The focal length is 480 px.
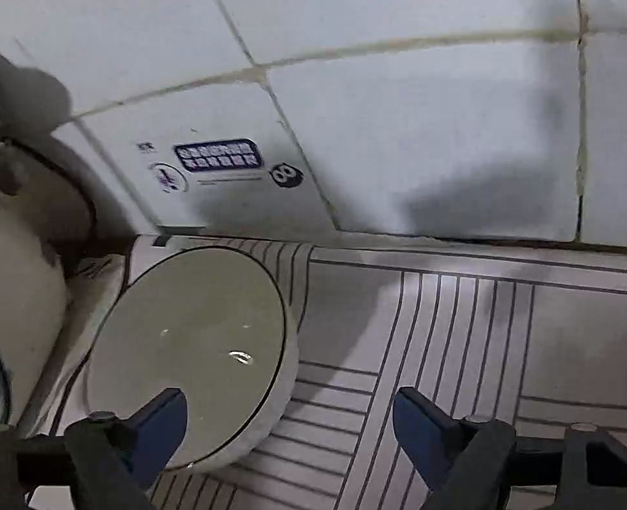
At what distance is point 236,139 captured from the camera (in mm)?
274

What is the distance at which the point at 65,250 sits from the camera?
0.40m

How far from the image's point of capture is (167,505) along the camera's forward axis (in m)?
0.23

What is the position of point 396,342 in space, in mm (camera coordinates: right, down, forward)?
(43, 45, 243)

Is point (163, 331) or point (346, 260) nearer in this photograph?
point (163, 331)

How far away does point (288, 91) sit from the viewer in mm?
234

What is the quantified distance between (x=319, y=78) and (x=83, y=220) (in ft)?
0.86

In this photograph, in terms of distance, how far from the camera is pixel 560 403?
0.19 metres

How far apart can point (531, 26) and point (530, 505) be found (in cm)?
18.9

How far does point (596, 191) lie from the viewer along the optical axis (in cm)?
21.8

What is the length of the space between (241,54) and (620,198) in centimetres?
20.7

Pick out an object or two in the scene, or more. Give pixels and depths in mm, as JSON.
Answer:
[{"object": "striped mat", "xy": [456, 331], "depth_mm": 234}]

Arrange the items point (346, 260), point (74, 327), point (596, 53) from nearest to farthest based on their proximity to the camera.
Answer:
point (596, 53) → point (346, 260) → point (74, 327)

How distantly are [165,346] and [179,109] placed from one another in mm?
136

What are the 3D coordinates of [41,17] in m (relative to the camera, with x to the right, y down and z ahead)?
(-0.155, -0.142, 0.224)

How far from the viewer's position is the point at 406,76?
207 mm

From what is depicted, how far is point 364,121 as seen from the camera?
0.24m

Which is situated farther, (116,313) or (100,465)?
(116,313)
